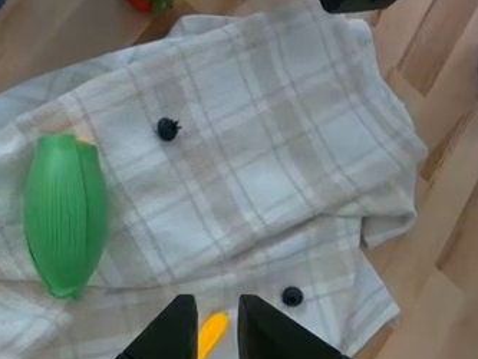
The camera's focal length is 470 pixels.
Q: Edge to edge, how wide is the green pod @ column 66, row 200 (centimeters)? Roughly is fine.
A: approx. 4 cm
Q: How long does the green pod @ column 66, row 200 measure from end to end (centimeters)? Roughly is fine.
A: approx. 9 cm
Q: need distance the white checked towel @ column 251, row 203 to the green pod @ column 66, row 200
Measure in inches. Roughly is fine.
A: approx. 5 in
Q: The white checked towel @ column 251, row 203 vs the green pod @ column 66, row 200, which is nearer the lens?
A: the green pod
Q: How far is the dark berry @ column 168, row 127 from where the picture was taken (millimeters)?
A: approx. 299 mm
